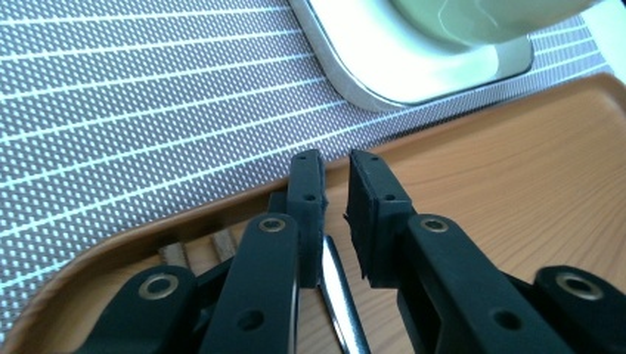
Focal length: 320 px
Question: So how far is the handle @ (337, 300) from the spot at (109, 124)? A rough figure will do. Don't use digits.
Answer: nine centimetres

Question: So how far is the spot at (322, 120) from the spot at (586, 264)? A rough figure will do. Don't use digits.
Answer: sixteen centimetres

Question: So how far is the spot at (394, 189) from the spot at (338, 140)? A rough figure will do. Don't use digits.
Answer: six centimetres

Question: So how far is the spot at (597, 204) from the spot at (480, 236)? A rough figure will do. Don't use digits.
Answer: eleven centimetres

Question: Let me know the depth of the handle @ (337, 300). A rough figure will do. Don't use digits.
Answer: eleven centimetres

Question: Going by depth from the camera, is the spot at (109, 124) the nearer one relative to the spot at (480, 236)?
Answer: yes

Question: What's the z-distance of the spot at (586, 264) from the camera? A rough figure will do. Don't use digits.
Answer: seventeen centimetres

